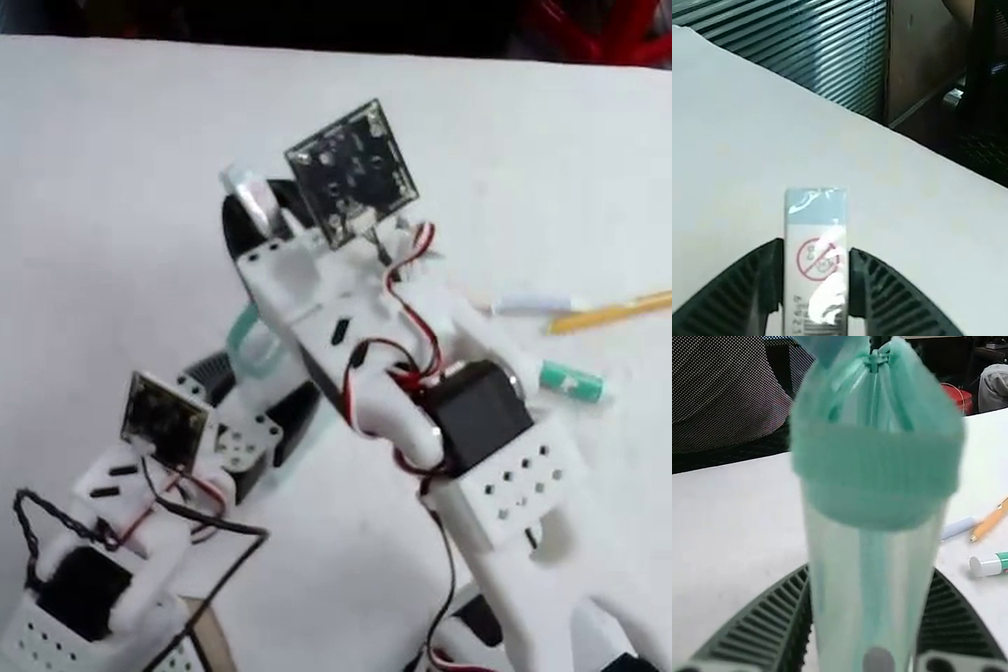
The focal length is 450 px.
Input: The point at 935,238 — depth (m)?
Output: 0.430 meters.
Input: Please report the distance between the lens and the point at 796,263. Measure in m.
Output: Roughly 0.126 meters from the viewpoint.
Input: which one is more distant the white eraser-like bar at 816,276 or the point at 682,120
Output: The point at 682,120 sits farther back.
